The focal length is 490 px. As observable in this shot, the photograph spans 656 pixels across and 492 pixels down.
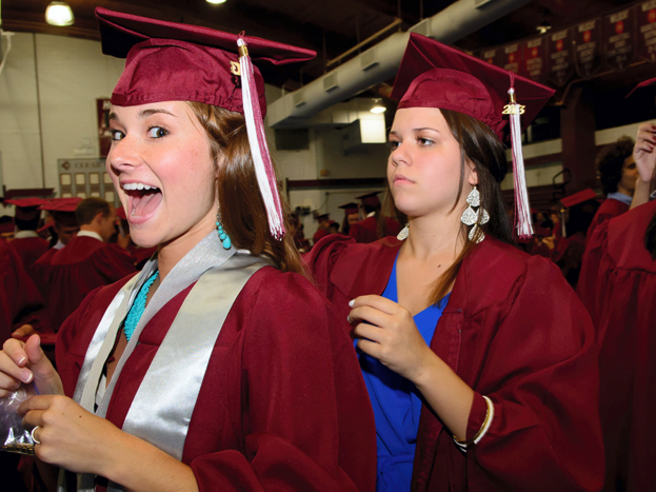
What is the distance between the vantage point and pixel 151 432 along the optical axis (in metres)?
0.88

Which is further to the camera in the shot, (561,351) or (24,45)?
(24,45)

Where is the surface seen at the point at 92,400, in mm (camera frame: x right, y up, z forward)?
(-507, -333, 1046)

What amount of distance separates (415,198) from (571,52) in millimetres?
7923

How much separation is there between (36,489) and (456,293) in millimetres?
1322

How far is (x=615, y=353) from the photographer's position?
2127 mm

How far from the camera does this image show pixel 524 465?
121 centimetres

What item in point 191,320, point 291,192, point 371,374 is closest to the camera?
point 191,320

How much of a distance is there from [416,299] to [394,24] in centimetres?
790

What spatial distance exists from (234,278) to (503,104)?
1.20 meters

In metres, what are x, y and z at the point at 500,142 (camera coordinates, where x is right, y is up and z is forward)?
(0.58, 0.35, 1.69)

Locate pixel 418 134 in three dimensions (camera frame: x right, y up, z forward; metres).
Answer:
(0.29, 0.36, 1.59)

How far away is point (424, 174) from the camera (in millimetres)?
1538

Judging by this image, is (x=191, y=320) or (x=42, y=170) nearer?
(x=191, y=320)

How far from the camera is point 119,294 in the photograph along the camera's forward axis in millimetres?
1250

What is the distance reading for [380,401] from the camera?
1.50 meters

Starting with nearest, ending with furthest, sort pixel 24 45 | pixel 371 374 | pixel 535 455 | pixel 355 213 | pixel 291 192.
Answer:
pixel 535 455 < pixel 371 374 < pixel 355 213 < pixel 24 45 < pixel 291 192

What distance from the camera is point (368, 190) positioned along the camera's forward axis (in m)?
14.9

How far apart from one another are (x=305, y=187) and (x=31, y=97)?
23.2 ft

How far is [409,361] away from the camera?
45.9 inches

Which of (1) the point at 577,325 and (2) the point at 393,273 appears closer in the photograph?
(1) the point at 577,325

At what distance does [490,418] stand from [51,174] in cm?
1221

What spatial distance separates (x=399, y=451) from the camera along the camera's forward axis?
1.49 m
